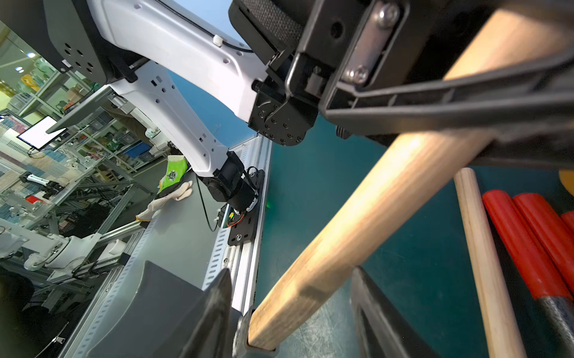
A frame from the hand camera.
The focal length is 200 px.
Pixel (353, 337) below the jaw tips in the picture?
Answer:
yes
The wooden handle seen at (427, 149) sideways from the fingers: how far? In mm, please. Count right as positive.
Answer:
43
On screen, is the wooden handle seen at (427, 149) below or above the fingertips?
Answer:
above
